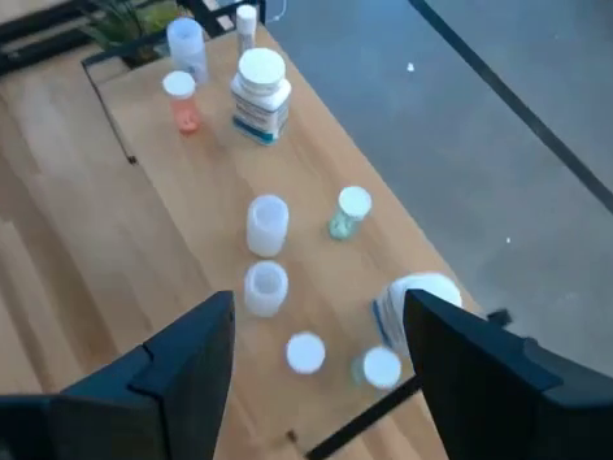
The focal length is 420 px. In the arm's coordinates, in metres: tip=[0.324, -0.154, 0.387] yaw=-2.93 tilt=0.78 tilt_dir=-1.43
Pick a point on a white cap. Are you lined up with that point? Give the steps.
White cap: pixel (305, 346)
Spot straight below the gripper: (279, 386)
Error right in the image ≈ 0.015 m
Error up in the image ≈ 0.021 m
Image right, in the arm's axes = (cos(yaw), sin(yaw)) = (cos(-2.93), sin(-2.93)) = (-0.978, -0.210)
Image up, in the arm's axes = (-sin(yaw), cos(yaw)) = (0.210, -0.978)
Move = error right * image right + error up * image up = 0.015 * (-0.978, -0.210) + 0.021 * (0.210, -0.978) = (-0.010, -0.024) m
Target = tip + move = (0.324, -0.154) + (-0.010, -0.024) = (0.314, -0.178) m
Length of the move = sqrt((-0.010)^2 + (-0.024)^2) = 0.026 m
Lined up (within 0.02 m)? 0.026 >= 0.02, so no
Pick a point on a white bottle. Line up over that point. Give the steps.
White bottle: pixel (261, 89)
Spot straight below the gripper: (279, 386)
Error right in the image ≈ -0.021 m
Error up in the image ≈ 0.227 m
Image right, in the arm's axes = (cos(yaw), sin(yaw)) = (cos(-2.93), sin(-2.93)) = (-0.978, -0.210)
Image up, in the arm's axes = (-sin(yaw), cos(yaw)) = (0.210, -0.978)
Move = error right * image right + error up * image up = -0.021 * (-0.978, -0.210) + 0.227 * (0.210, -0.978) = (0.068, -0.218) m
Target = tip + move = (0.324, -0.154) + (0.068, -0.218) = (0.392, -0.372) m
Length of the move = sqrt(0.068^2 + (-0.218)^2) = 0.228 m
Lined up before moving (within 0.02 m)? 0.228 >= 0.02, so no
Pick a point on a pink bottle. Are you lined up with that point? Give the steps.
Pink bottle: pixel (178, 82)
Spot straight below the gripper: (279, 386)
Error right in the image ≈ -0.092 m
Error up in the image ≈ 0.241 m
Image right, in the arm's axes = (cos(yaw), sin(yaw)) = (cos(-2.93), sin(-2.93)) = (-0.978, -0.210)
Image up, in the arm's axes = (-sin(yaw), cos(yaw)) = (0.210, -0.978)
Move = error right * image right + error up * image up = -0.092 * (-0.978, -0.210) + 0.241 * (0.210, -0.978) = (0.141, -0.216) m
Target = tip + move = (0.324, -0.154) + (0.141, -0.216) = (0.465, -0.370) m
Length of the move = sqrt(0.141^2 + (-0.216)^2) = 0.258 m
Lined up (within 0.02 m)? 0.258 >= 0.02, so no
